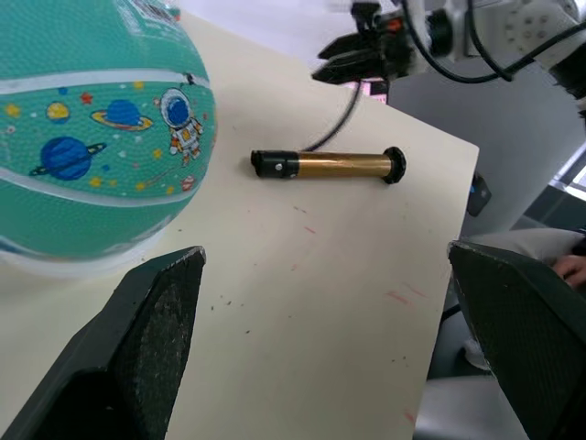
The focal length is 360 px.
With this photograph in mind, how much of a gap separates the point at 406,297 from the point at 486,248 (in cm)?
21.8

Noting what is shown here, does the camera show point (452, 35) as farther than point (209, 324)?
Yes

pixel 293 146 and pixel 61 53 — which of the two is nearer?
pixel 61 53

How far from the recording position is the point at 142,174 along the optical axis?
0.178 metres

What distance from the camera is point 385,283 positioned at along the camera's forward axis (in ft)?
0.990

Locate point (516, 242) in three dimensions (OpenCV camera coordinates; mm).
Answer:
(587, 59, 935)

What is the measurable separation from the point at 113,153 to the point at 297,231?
18.6cm

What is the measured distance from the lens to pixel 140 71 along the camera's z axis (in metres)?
0.169

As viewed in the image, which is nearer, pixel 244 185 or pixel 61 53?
pixel 61 53

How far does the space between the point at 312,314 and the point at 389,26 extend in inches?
11.41

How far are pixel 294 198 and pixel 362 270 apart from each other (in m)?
0.104

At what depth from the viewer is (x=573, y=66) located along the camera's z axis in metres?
0.336

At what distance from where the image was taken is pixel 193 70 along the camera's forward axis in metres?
0.199

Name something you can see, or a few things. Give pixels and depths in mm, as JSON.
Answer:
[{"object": "ball", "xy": [83, 137], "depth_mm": 152}]

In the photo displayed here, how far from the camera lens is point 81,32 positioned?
0.153 metres

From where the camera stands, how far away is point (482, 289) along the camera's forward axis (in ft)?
0.279

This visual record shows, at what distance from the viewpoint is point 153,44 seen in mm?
174

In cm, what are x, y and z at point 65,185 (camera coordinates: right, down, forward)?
(-9.9, -1.5, 15.4)
